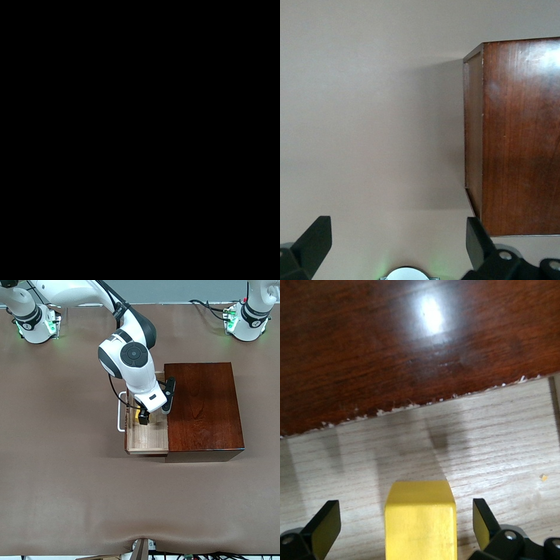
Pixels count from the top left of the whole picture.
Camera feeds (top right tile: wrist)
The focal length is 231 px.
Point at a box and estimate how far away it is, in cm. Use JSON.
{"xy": [536, 134], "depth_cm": 38.0}
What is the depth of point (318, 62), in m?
0.585
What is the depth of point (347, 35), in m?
0.566
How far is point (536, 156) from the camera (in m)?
0.388
